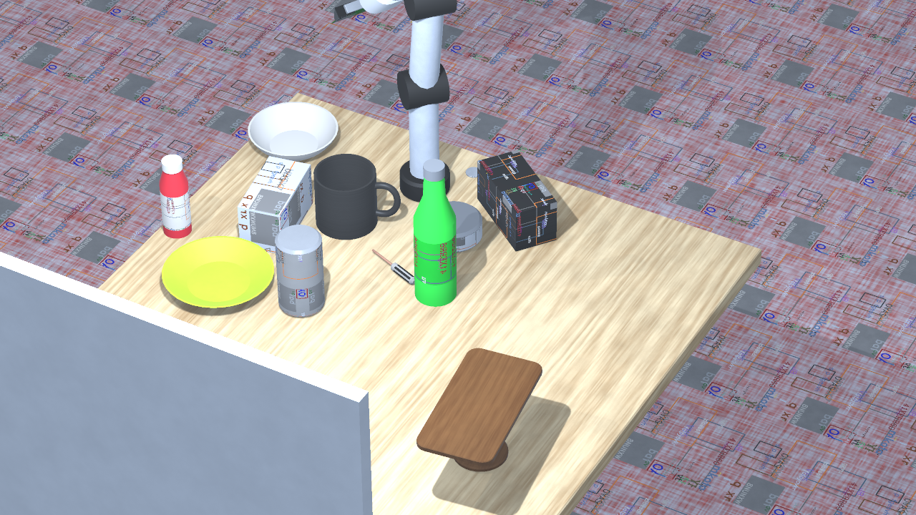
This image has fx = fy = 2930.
With pixel <188, 275> set to zero depth, pixel <827, 64> sits at 1.5 m.
The distance between the lens and the bottle at <434, 240> is 4.1 m.
Measured from the camera, the box at <275, 201> is 4.2 m away.
